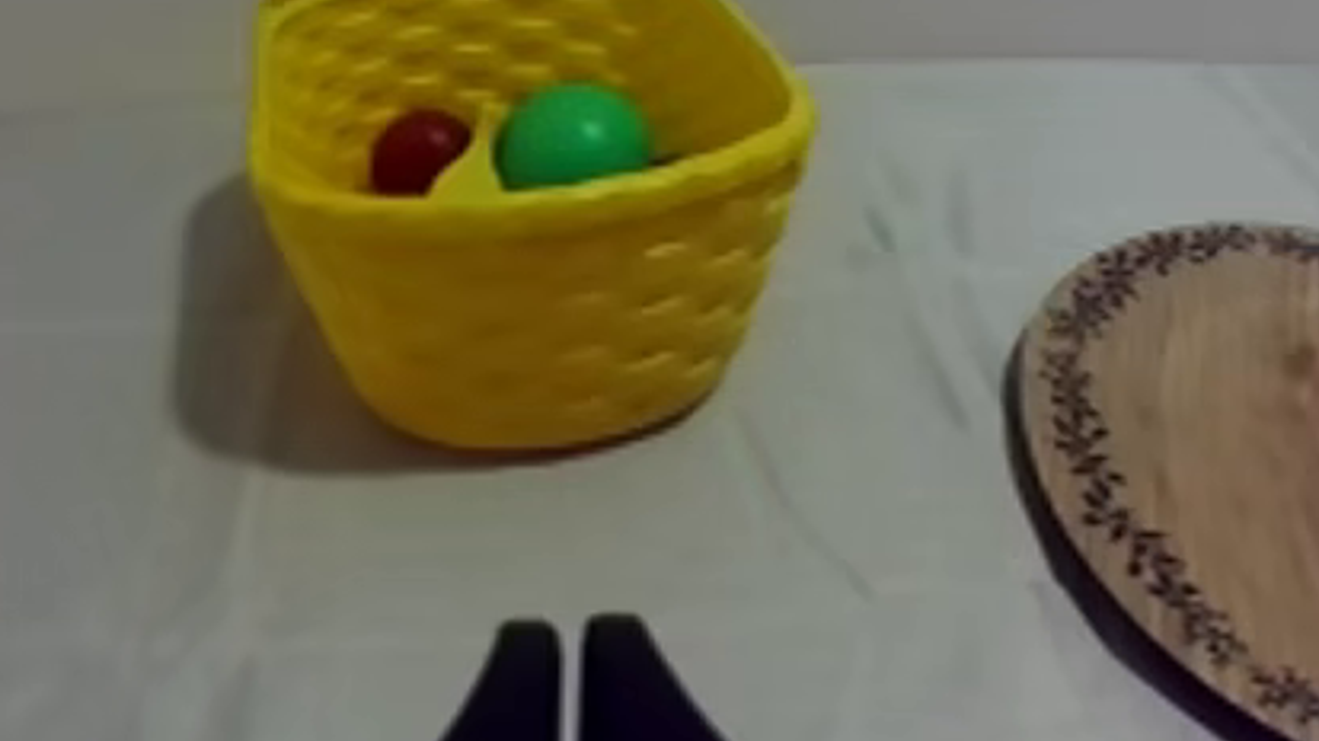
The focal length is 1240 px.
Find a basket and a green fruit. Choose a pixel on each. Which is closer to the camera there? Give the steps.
Basket: pixel (528, 311), depth ≈ 36.8 cm
Green fruit: pixel (573, 138), depth ≈ 48.5 cm
Compare the depths: 36.8 < 48.5
Closer: basket
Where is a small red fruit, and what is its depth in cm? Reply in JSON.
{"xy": [423, 138], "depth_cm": 50.5}
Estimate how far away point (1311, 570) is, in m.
0.339
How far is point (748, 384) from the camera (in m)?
0.445
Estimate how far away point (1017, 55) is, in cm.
66.7
